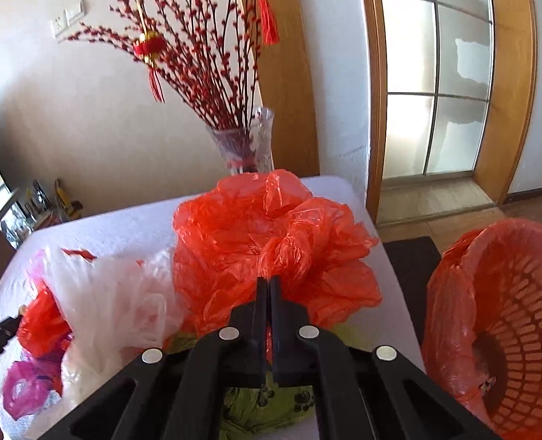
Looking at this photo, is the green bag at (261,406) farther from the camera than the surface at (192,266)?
no

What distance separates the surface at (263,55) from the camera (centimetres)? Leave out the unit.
60.8

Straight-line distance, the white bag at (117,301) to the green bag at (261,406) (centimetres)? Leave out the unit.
11.5

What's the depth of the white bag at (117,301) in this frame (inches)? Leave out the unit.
5.3

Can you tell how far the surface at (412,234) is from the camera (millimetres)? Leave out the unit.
1067

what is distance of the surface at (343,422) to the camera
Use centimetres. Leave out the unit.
4.0

